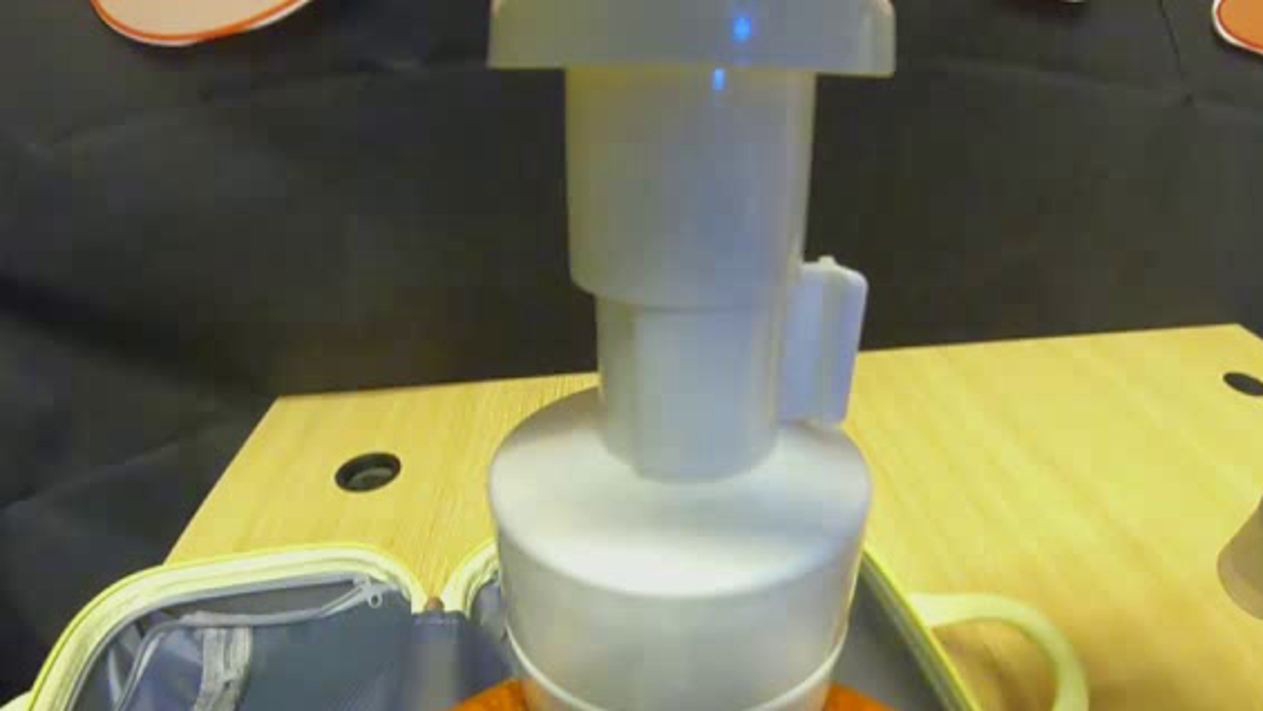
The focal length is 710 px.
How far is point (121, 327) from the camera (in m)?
0.53
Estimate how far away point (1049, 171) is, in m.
0.55
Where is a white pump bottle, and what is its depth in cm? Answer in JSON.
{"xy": [685, 479], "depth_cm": 8.1}
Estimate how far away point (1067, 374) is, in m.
0.64
